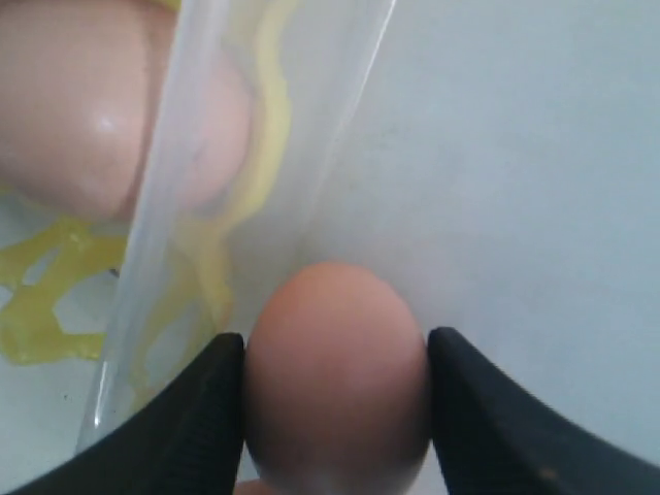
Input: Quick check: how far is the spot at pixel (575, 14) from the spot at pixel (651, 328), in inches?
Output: Around 2.7 in.
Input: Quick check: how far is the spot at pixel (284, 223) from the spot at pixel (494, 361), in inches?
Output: Around 2.5 in.
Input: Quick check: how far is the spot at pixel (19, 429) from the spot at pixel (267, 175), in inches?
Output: Around 7.0 in.
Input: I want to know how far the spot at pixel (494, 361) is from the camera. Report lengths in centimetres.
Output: Close to 12.5 cm.
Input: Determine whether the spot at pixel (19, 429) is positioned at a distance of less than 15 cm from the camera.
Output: no
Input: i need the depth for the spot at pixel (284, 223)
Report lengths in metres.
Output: Close to 0.138 m.
